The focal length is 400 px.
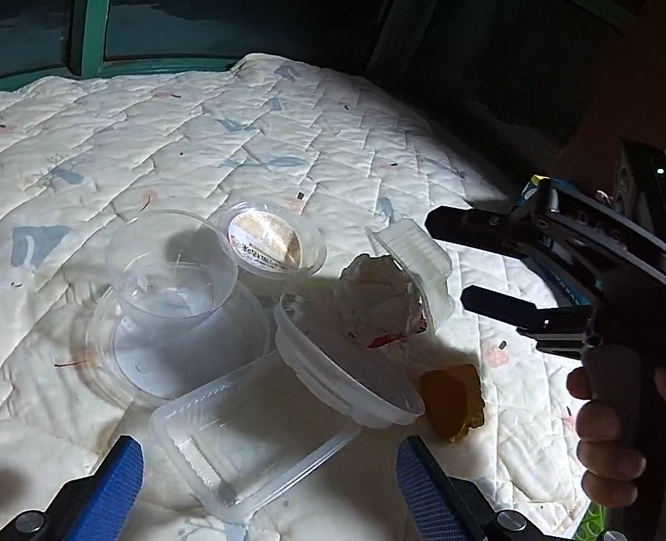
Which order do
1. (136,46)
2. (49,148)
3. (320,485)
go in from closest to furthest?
(320,485) < (49,148) < (136,46)

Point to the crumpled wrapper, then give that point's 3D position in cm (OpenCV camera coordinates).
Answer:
(379, 310), at (2.6, 2.2, 22.7)

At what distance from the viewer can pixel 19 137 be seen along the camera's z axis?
302mm

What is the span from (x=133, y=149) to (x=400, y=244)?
27.0cm

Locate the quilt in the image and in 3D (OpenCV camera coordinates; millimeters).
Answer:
(333, 139), at (5, -167, 498)

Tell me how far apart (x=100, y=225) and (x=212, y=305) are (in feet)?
0.357

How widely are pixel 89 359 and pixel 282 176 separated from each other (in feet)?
0.842

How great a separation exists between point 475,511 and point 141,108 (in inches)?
19.08

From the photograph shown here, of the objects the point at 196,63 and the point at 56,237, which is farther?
the point at 196,63

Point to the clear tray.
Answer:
[255,453]

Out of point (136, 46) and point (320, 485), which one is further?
point (136, 46)

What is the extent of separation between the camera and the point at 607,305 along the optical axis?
0.514 feet

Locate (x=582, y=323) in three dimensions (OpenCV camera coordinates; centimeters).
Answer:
(15.5, 2.5, 21.4)

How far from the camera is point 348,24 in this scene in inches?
28.33

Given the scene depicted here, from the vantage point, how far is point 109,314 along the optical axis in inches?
8.04

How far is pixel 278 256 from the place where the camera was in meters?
0.266

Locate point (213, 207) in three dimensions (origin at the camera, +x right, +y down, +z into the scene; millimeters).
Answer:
(-93, -52, 309)

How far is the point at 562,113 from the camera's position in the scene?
0.614 meters

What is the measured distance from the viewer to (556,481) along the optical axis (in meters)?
0.228

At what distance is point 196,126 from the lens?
410 mm
